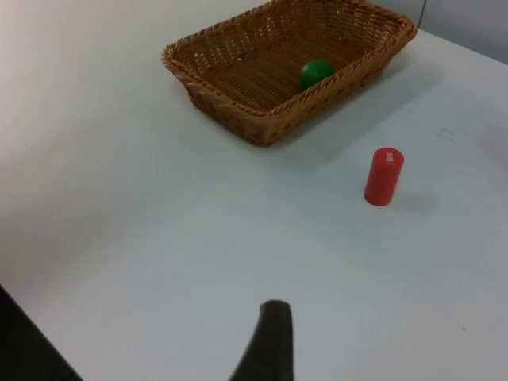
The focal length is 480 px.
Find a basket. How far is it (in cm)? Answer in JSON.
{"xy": [236, 67], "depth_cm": 65.7}
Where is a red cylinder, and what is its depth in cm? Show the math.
Location: (389, 159)
Edge pixels: (369, 173), (397, 180)
Span in the image = sqrt((397 - 369)^2 + (180 - 173)^2) = 29 px
Actual span ≈ 2.9 cm
Depth = focal length * actual span / span in the image = 480 * 2.9 / 29 = 48.0 cm
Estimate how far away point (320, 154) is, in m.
0.566
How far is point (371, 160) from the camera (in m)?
0.561
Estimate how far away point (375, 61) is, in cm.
59.9
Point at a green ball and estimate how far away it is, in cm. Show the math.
Location: (314, 71)
Edge pixels: (300, 79), (329, 63)
Span in the image = sqrt((329 - 300)^2 + (79 - 63)^2) = 33 px
Actual span ≈ 4.0 cm
Depth = focal length * actual span / span in the image = 480 * 4.0 / 33 = 58.2 cm
